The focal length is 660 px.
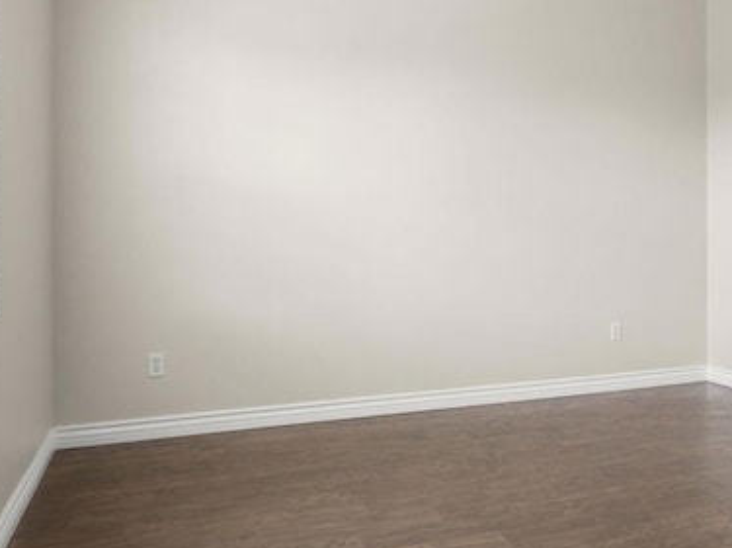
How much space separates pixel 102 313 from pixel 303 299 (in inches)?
39.9

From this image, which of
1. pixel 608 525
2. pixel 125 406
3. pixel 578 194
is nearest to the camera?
pixel 608 525

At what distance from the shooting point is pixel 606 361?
4.33 metres

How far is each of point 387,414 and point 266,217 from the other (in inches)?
52.6

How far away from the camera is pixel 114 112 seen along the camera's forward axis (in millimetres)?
3393

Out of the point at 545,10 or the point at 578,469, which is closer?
the point at 578,469

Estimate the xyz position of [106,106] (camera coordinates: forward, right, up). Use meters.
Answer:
(3.38, -1.30, 0.85)

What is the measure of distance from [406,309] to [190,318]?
47.7 inches

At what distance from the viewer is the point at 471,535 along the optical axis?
94.2 inches

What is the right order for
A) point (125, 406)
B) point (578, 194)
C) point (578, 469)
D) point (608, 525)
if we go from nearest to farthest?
point (608, 525)
point (578, 469)
point (125, 406)
point (578, 194)

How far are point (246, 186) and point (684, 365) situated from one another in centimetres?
323

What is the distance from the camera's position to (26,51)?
272 centimetres

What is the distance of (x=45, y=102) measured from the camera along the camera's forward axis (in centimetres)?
312

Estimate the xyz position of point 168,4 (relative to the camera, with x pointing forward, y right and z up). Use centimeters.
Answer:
(342, -102, 141)

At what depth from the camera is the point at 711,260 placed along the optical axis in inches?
176

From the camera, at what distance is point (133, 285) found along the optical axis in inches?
137

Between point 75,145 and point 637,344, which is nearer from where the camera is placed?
point 75,145

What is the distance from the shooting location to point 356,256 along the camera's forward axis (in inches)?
150

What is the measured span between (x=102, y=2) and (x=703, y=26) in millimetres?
3920

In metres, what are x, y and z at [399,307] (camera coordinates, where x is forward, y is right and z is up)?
(3.89, 0.20, -0.19)

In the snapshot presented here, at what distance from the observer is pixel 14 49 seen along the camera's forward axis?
2.54 m

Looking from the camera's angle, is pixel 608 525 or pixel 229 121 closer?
pixel 608 525

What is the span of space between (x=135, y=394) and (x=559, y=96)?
3059 mm
